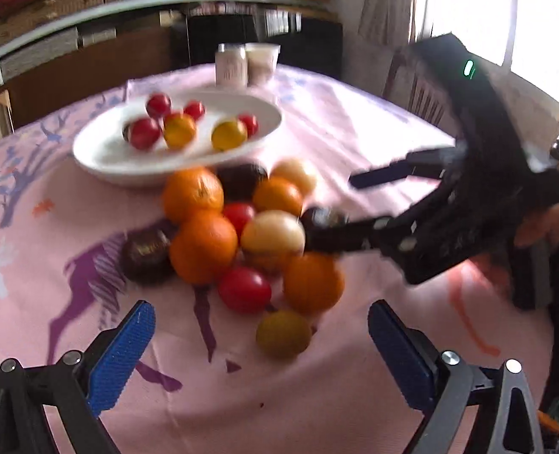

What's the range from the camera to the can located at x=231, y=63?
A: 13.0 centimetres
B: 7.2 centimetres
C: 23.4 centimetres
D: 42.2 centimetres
D: 42.2 centimetres

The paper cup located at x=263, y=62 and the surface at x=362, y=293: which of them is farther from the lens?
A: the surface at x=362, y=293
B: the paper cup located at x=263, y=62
B: the paper cup located at x=263, y=62

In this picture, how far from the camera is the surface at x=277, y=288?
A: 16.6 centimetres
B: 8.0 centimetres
A: 16.6 centimetres

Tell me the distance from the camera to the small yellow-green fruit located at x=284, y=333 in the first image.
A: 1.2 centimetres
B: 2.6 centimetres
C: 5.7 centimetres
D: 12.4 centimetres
D: 12.4 centimetres

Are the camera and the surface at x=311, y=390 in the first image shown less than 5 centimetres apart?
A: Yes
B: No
B: No

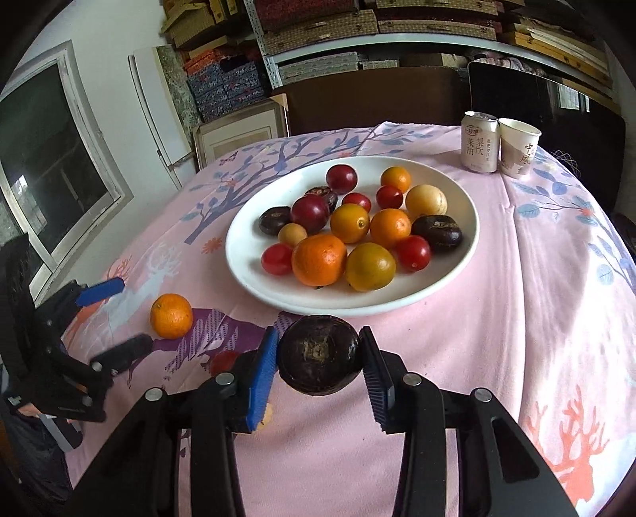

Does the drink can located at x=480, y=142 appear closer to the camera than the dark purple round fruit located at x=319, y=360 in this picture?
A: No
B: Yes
A: No

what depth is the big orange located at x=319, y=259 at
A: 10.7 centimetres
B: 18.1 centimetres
B: 18.1 centimetres

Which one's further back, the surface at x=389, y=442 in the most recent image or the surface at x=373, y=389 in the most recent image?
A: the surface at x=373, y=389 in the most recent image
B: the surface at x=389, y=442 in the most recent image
B: the surface at x=389, y=442 in the most recent image

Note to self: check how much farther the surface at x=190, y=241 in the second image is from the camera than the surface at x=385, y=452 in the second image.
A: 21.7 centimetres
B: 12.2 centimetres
A: 21.7 centimetres

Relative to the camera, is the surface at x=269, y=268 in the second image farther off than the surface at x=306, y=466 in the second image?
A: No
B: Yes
B: Yes

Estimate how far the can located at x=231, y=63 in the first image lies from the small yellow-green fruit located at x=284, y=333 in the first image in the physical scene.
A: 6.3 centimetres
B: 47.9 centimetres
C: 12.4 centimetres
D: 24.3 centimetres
B: 47.9 centimetres

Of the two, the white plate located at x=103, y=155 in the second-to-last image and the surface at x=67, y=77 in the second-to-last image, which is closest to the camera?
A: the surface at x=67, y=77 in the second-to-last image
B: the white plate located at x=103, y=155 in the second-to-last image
B: the white plate located at x=103, y=155 in the second-to-last image

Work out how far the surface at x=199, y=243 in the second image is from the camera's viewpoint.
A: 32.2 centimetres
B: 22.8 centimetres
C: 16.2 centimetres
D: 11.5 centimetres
A: 32.2 centimetres

